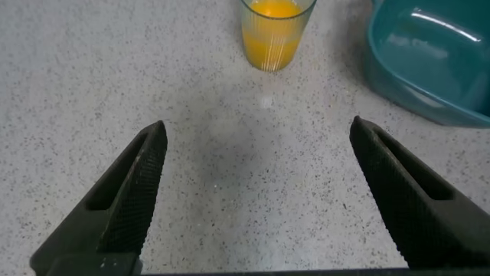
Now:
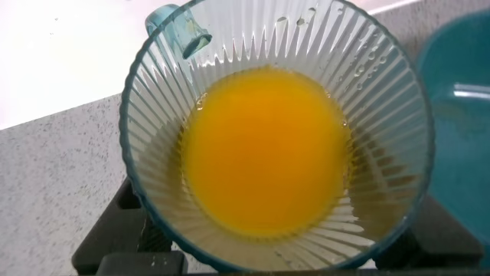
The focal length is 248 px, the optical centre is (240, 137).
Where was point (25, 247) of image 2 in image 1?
[43, 65]
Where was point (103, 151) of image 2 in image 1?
[131, 4]
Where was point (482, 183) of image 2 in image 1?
[420, 74]
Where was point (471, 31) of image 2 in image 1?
out of view
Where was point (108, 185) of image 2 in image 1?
[132, 30]
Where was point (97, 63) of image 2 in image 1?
out of view
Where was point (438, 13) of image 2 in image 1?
out of view
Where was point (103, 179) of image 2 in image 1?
[128, 25]
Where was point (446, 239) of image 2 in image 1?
on the gripper
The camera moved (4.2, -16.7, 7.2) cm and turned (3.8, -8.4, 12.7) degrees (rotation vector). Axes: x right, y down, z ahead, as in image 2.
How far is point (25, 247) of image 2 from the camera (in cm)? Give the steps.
Same point in image 1: (43, 65)
Lens distortion: small
Without the rotation = (43, 65) rotated by (-3.8, 8.4, -12.7) degrees = (90, 125)
Parallax in y = 125 - 247 = -122 px
Pixels from centre = 125 - 137 = -12 px
Depth = (focal length × move down - pixels from centre × move ahead) / parallax = (248 × (-16.7) - (-12) × 7.2) / (-122) = (-4141.6 - (-86.4)) / (-122) = -4055.2 / (-122) = 33.2 cm
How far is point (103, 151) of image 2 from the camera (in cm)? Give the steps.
Same point in image 1: (131, 4)
Lens distortion: small
Without the rotation = (131, 4) rotated by (-3.8, 8.4, -12.7) degrees = (152, 52)
Parallax in y = 52 - 151 = -99 px
Pixels from centre = 52 - 137 = -85 px
Depth = (focal length × move down - pixels from centre × move ahead) / parallax = (248 × (-16.7) - (-85) × 7.2) / (-99) = (-4141.6 - (-612)) / (-99) = -3529.6 / (-99) = 35.7 cm
